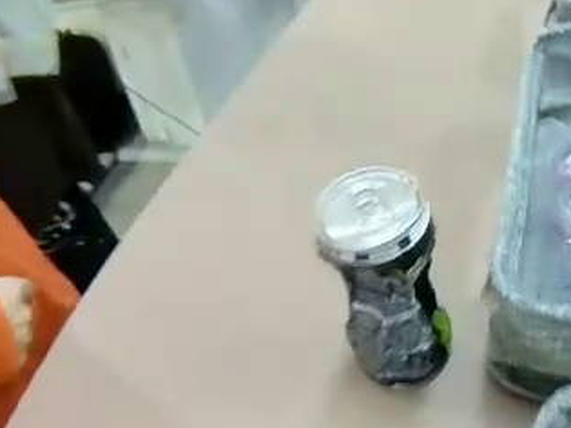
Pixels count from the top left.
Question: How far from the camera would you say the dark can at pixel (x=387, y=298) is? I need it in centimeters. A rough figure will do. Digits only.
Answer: 33

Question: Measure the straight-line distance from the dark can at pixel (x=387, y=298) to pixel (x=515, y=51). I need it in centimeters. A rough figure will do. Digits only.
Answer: 42

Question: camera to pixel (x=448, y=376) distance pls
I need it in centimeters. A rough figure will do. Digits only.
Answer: 37

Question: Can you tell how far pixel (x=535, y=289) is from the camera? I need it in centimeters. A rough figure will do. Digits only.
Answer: 38

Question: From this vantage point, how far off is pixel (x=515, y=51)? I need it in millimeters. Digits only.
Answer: 639

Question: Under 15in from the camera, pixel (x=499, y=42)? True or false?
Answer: False

